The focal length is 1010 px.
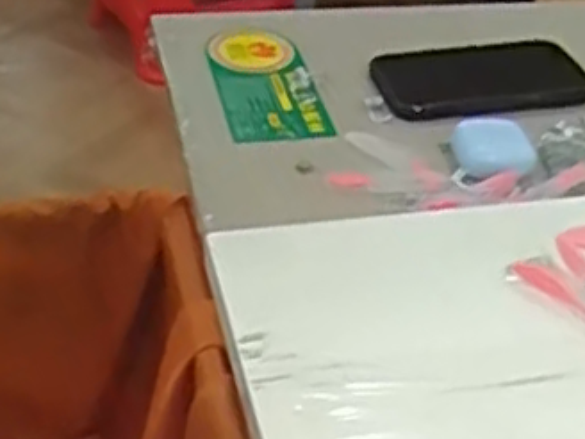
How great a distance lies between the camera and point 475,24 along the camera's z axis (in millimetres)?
832

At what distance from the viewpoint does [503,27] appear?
84.7cm

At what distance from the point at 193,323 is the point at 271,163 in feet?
1.307

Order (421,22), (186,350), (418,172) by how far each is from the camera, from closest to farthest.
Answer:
1. (418,172)
2. (421,22)
3. (186,350)

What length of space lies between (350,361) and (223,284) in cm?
7.4

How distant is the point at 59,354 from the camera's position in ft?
4.014

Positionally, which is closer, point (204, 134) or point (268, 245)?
point (268, 245)

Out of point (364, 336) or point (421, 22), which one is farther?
point (421, 22)

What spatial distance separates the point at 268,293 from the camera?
49.1cm

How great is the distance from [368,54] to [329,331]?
0.963 ft

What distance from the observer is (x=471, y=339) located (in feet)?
1.563

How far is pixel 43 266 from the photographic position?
1129 mm

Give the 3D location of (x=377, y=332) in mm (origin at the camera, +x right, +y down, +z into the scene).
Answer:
(40, 53, 475)

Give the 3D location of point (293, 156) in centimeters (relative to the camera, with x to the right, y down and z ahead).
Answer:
(0.1, -3.9, 62.3)

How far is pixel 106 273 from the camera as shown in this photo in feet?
3.773

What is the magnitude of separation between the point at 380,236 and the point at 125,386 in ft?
2.639

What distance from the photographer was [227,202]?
1.908 feet

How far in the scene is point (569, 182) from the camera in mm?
603

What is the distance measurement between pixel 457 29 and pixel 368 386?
43.1cm

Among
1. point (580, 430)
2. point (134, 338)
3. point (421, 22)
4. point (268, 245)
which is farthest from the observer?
point (134, 338)

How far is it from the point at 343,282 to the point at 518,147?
0.184 metres

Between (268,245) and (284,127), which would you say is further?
(284,127)

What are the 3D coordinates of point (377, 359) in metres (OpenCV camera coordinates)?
(0.039, 0.065, 0.465)
